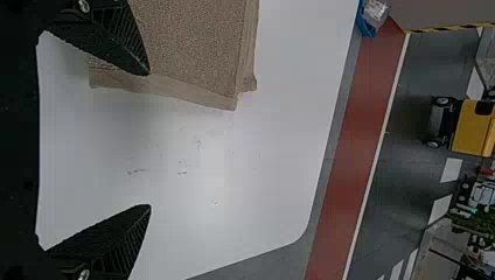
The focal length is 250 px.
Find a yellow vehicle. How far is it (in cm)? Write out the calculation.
Position in the image: (462, 118)
Edge pixels: (458, 151), (467, 99)
Span in the image = √((467 - 458)² + (151 - 99)²) = 53 px
Real span ≈ 71.3 cm
Distance from the camera = focal length × real span / span in the image = 250 × 71.3 / 53 = 336.3 cm
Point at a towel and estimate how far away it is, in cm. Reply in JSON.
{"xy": [199, 32], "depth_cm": 24.3}
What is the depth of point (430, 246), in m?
5.681
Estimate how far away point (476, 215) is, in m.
7.036
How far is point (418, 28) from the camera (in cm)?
232.1
